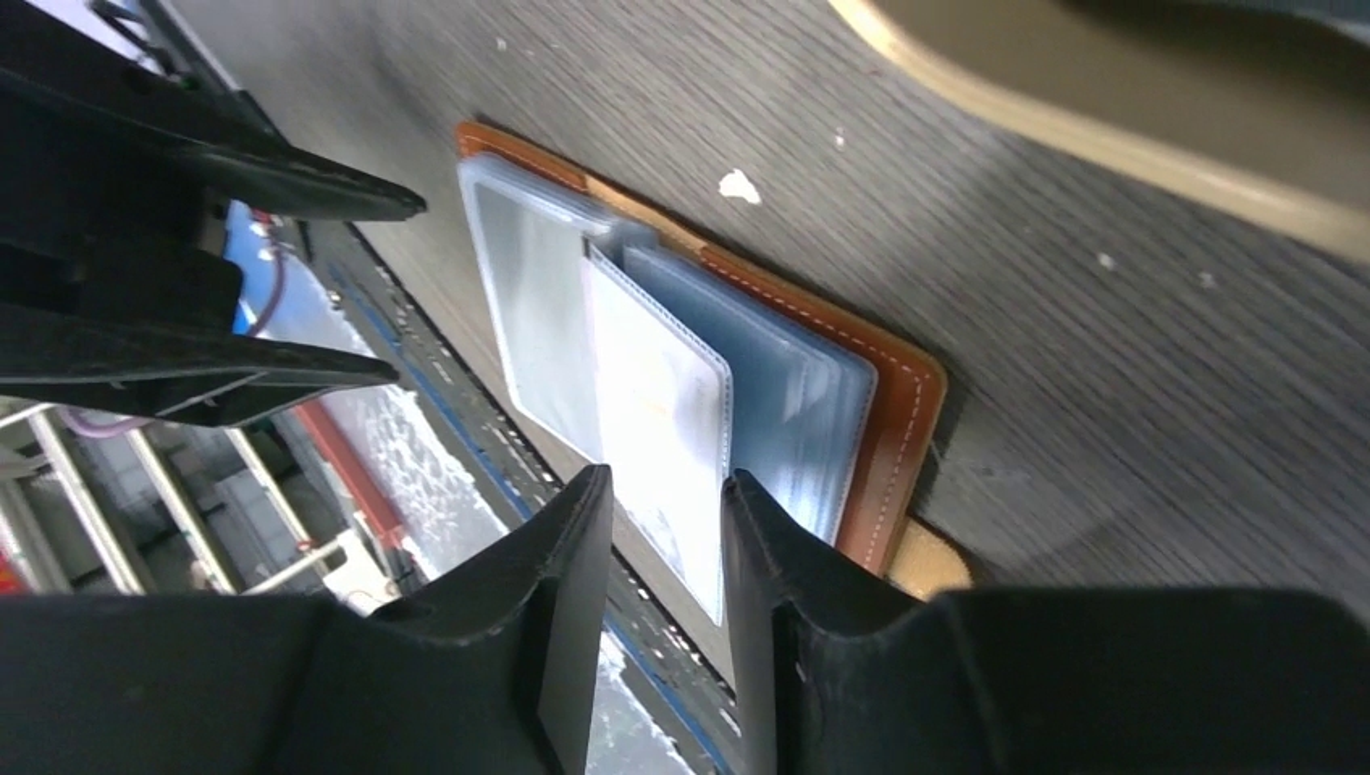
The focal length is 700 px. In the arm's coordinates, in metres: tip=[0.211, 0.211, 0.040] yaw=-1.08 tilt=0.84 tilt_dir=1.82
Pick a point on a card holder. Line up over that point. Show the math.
Card holder: pixel (802, 380)
Spot straight below the gripper: (713, 446)
Error right in the picture ≈ 0.015 m
Error up in the picture ≈ 0.025 m
Picture right, in the arm's axes = (cos(yaw), sin(yaw)) = (cos(-1.08), sin(-1.08)) = (0.471, -0.882)
Picture up, in the arm's axes = (-sin(yaw), cos(yaw)) = (0.882, 0.471)
Move = error right * picture right + error up * picture up = 0.015 * (0.471, -0.882) + 0.025 * (0.882, 0.471) = (0.029, -0.001) m
Goal = tip + move = (0.211, 0.211) + (0.029, -0.001) = (0.240, 0.210) m
Distance to move = sqrt(0.029^2 + (-0.001)^2) = 0.029 m
Lined up before the move (within 0.02 m)? 0.029 >= 0.02, so no
